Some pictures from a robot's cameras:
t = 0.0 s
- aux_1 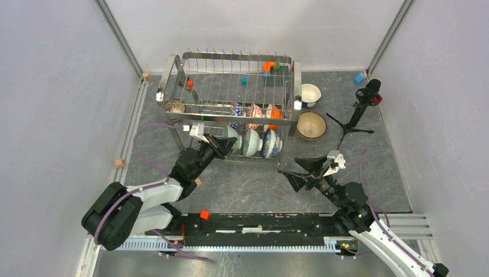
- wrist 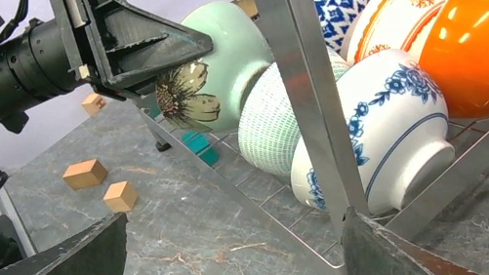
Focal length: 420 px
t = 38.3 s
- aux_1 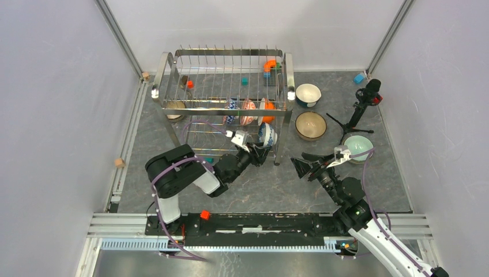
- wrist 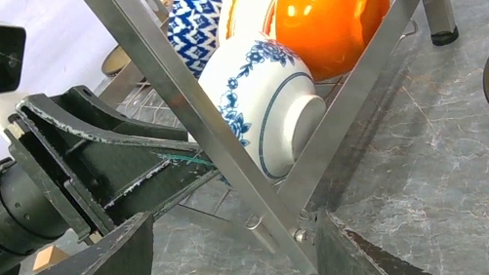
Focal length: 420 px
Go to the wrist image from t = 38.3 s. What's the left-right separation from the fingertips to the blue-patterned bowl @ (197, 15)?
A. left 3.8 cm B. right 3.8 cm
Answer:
A
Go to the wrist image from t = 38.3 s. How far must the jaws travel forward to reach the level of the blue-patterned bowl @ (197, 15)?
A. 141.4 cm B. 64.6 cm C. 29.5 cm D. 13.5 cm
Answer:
C
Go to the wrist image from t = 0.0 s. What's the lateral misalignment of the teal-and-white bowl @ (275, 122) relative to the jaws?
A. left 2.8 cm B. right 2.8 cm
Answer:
B
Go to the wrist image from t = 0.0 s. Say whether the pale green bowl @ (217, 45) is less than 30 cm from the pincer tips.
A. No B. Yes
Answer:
B
